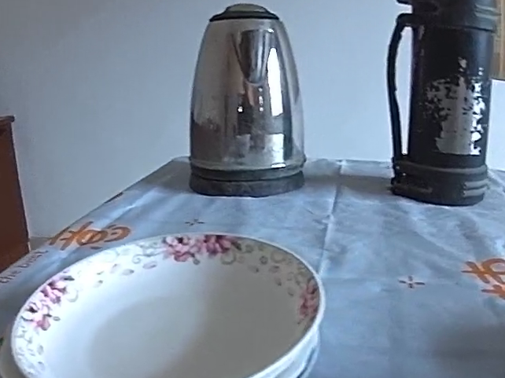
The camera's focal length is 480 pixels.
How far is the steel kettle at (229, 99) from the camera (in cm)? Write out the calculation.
True size ≈ 14.2 cm
Edge pixels: (192, 99), (300, 99)
Apparent size = 300 − 192 = 108 px
Distance = focal length × true size ÷ apparent size = 480 × 14.2 ÷ 108 = 63.1 cm
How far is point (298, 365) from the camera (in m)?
0.218
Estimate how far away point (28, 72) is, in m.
1.977
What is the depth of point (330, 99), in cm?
178.0
